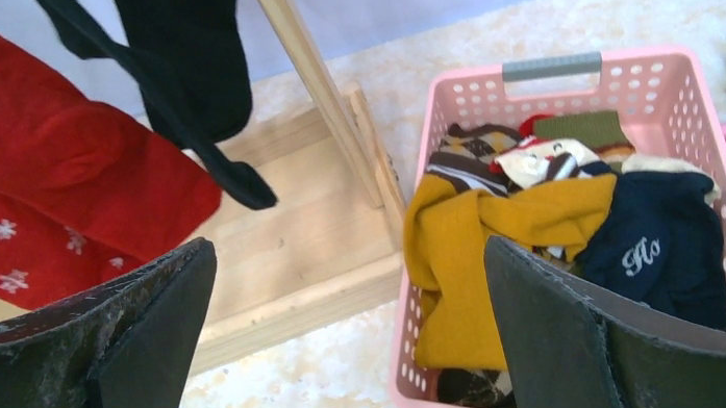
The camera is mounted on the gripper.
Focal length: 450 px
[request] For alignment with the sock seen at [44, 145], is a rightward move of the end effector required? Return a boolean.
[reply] false
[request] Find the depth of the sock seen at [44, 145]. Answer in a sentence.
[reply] As far as I can tell, the sock seen at [44, 145] is 237 millimetres from the camera.
